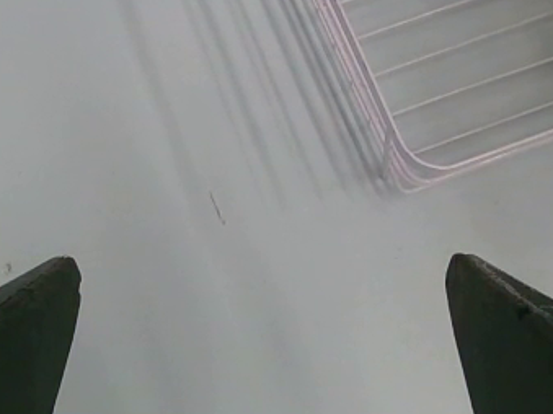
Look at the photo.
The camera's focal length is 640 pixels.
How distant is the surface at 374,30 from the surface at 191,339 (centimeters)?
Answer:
25.0 centimeters
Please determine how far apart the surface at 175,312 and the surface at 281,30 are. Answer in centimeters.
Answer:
21.1 centimeters
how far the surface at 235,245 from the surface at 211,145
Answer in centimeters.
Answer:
7.1 centimeters
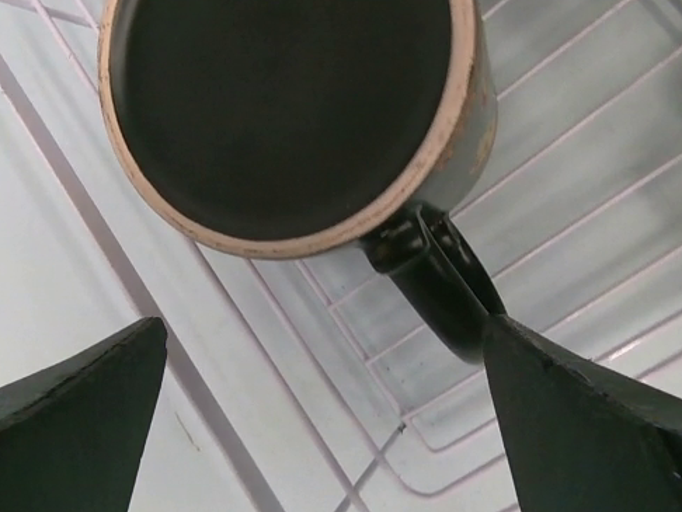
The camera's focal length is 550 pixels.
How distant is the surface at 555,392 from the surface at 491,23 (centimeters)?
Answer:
19.4 centimeters
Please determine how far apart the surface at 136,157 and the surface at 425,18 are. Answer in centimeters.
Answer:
8.8 centimeters
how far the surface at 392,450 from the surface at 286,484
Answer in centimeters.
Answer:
6.1 centimeters
